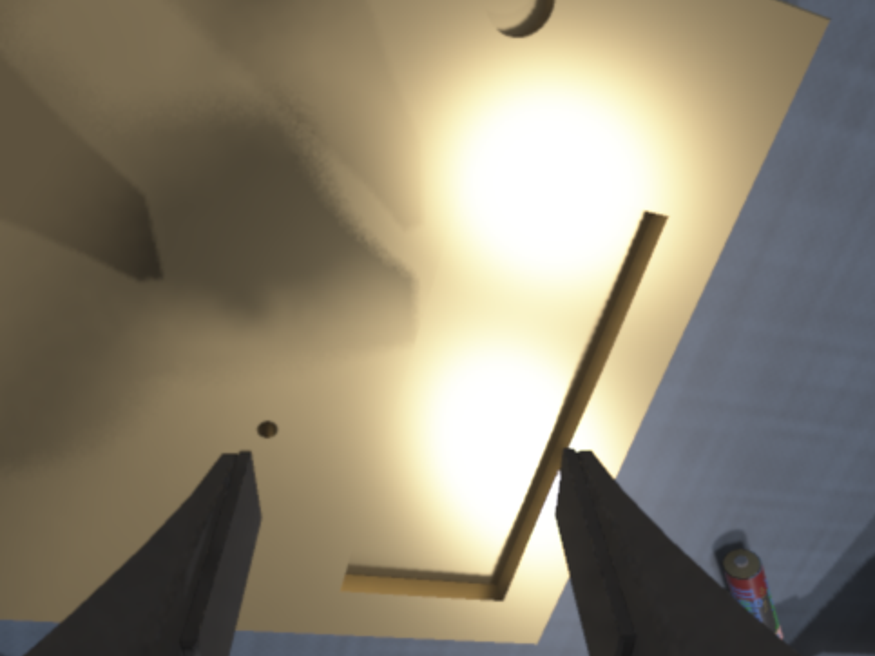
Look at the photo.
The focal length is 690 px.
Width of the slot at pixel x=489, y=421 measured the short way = 4 cm
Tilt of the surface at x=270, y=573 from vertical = 90 deg
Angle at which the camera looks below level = 61 deg
